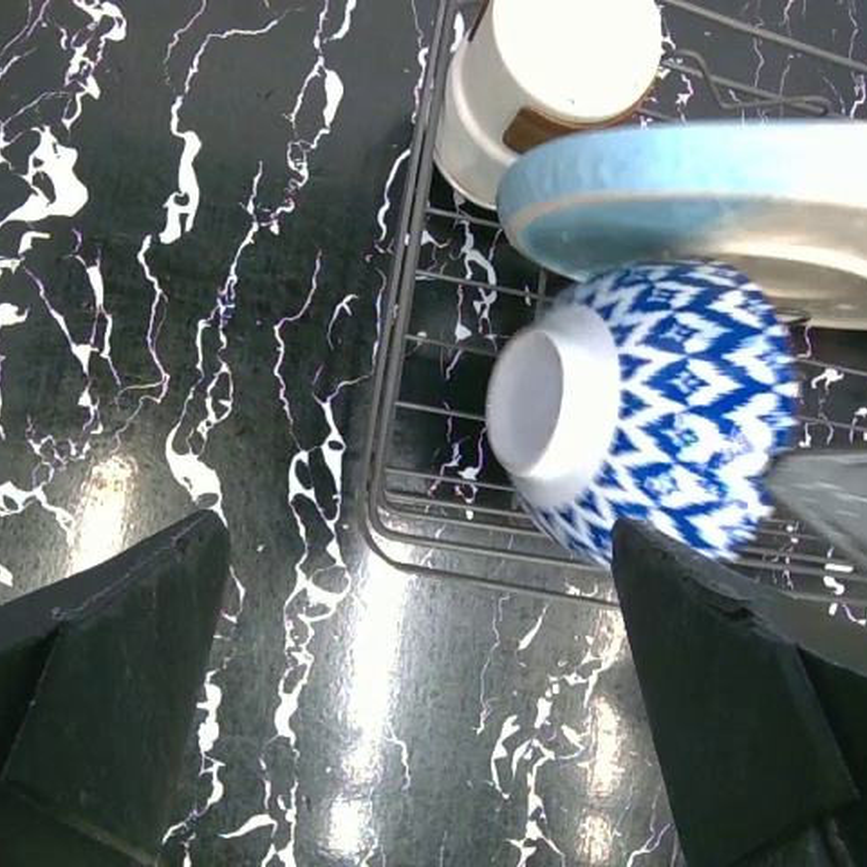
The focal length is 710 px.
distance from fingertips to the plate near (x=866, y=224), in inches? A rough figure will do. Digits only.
6
